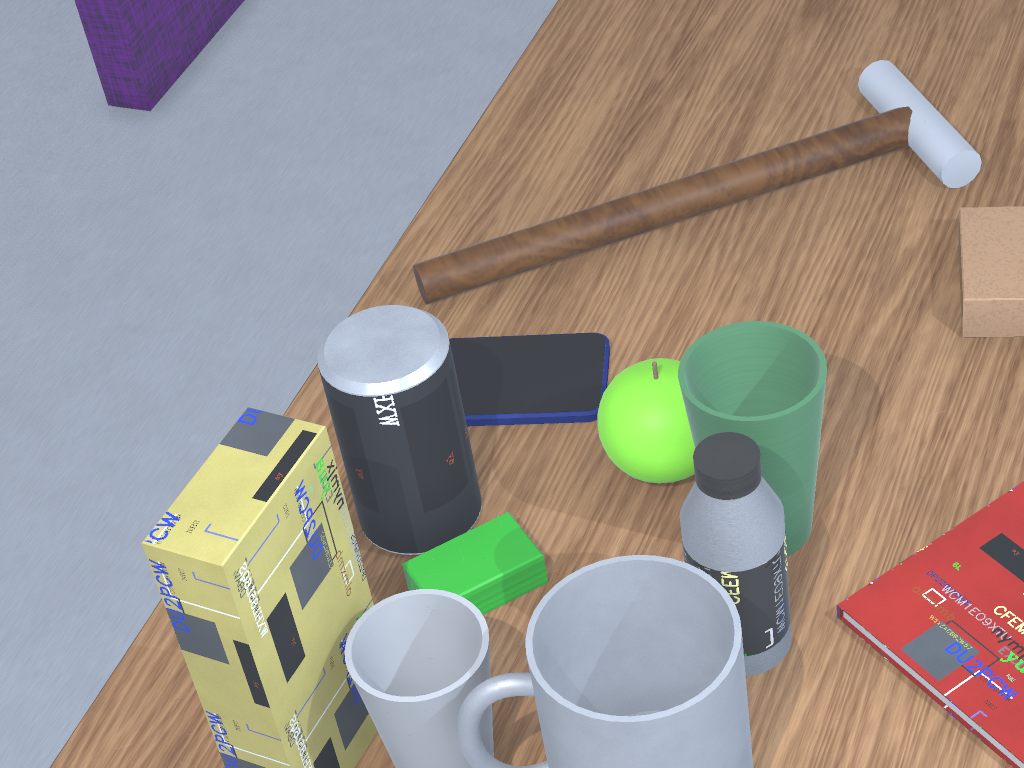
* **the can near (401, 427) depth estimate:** 99 cm
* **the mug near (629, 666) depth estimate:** 93 cm
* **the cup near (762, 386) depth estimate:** 101 cm
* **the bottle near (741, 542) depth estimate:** 91 cm
